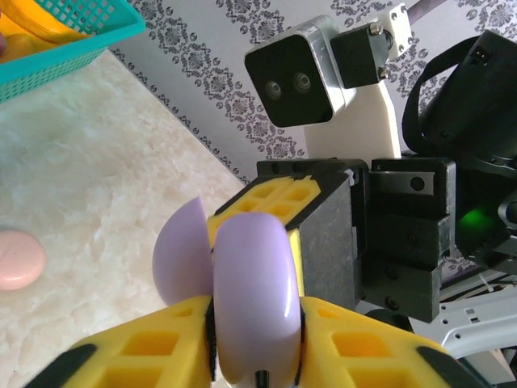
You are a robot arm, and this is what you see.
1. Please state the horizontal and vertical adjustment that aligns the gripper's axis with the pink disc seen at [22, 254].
It's 18.5cm left and 7.9cm down in the gripper's frame.
